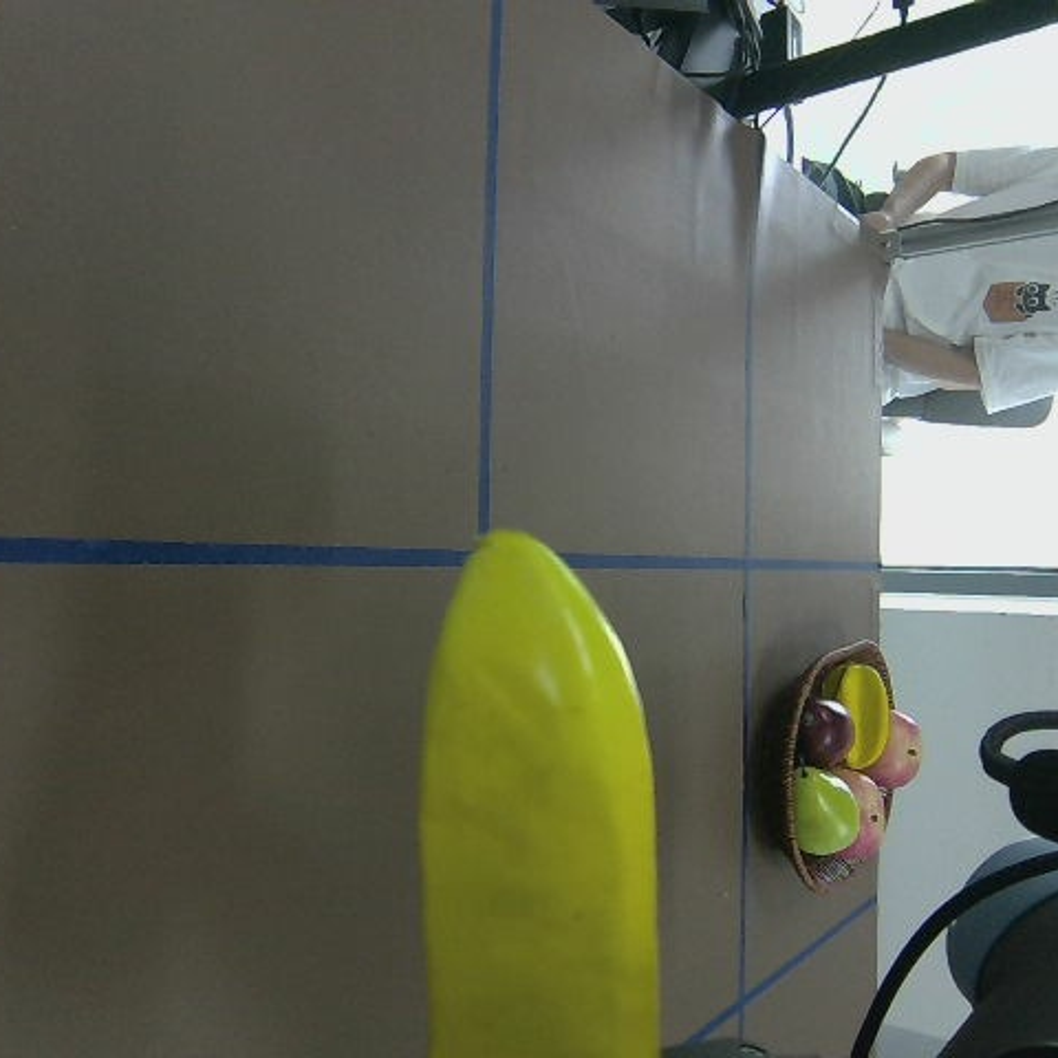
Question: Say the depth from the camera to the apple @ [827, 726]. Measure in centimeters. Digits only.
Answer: 94.6

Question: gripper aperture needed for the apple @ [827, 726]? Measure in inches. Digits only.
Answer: 2.0

